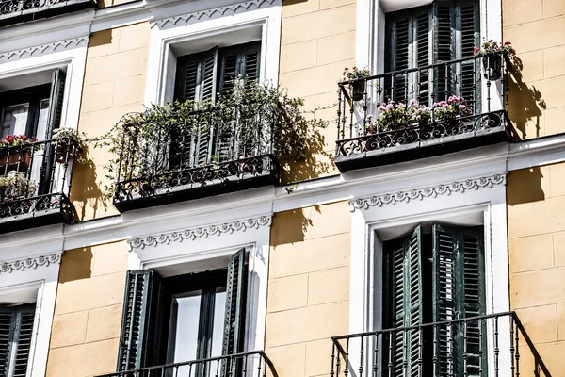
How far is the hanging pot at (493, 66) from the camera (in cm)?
1889.1
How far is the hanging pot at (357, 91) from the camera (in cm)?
1956.2
